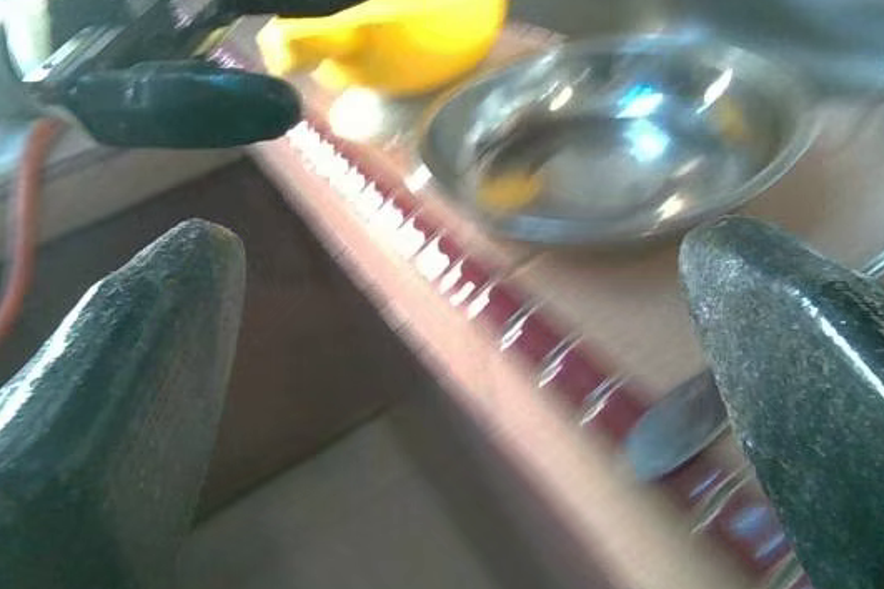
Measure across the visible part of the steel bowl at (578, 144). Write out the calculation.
True size ≈ 14.2 cm
Edge pixels: (422, 158), (812, 125)
Size in the image = √((812 - 422)² + (158 - 125)²) = 391 px
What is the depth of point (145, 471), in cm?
6.5
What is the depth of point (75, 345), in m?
0.06
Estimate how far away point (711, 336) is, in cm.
9.2
